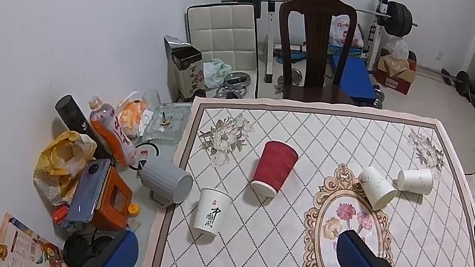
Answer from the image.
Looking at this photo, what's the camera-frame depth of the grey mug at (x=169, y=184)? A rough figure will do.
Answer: 50cm
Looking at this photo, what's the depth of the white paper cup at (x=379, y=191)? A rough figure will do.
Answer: 46cm
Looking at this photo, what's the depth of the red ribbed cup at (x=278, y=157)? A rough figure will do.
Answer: 52cm
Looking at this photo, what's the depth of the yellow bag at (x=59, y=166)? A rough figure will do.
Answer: 43cm
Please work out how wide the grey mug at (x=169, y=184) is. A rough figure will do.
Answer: 12cm
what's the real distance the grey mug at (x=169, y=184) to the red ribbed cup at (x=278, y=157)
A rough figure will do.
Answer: 24cm
